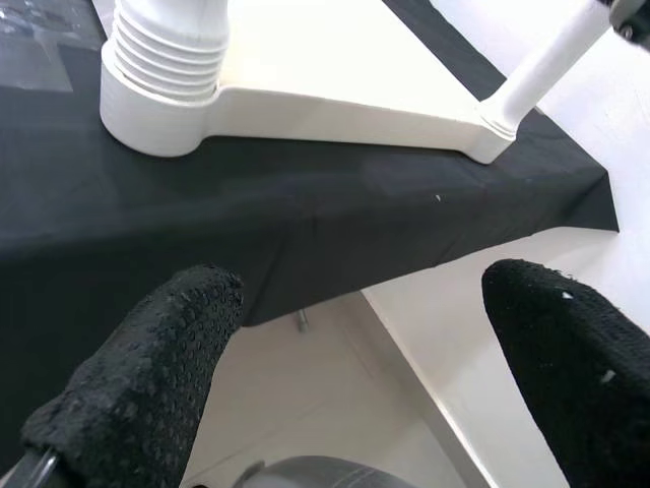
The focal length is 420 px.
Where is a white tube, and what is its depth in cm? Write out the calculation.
Pixel: (554, 58)
Edge pixels: (532, 52), (560, 78)
Apparent size = sqrt((560 - 532)^2 + (78 - 52)^2) = 38 px
Real size: about 3.9 cm
Depth = focal length * real size / apparent size = 420 * 3.9 / 38 = 43.1 cm
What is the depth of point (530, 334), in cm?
8.2
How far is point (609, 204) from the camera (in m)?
0.76
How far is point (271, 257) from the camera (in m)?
0.25
